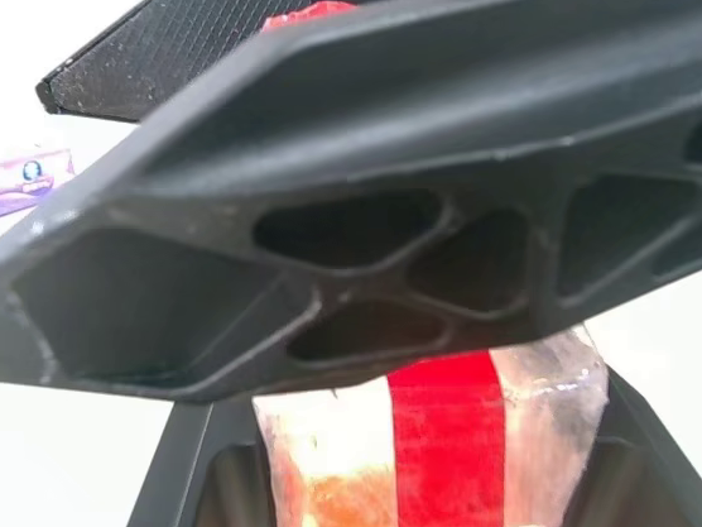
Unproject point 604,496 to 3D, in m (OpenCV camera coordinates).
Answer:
(0.031, 0.029, 0.062)

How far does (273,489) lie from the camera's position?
6.2 cm

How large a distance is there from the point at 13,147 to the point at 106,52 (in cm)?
57.4

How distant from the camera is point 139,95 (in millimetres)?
100

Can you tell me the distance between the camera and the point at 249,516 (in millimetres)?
64

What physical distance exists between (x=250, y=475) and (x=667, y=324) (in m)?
0.376

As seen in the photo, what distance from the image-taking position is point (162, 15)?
95mm

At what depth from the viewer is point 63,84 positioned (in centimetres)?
9.9

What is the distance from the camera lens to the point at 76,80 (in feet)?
0.324

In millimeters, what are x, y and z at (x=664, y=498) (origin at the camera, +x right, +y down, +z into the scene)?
(36, 27, 57)

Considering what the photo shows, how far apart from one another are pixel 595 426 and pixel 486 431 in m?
0.013

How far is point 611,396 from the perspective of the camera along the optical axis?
6.2 cm

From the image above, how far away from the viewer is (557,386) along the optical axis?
5.7cm

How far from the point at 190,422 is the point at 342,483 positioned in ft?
0.068

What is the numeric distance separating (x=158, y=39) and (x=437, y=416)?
3.42 inches

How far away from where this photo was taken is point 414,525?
62 mm

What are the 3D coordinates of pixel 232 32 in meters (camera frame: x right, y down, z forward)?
(-0.023, -0.046, 0.097)
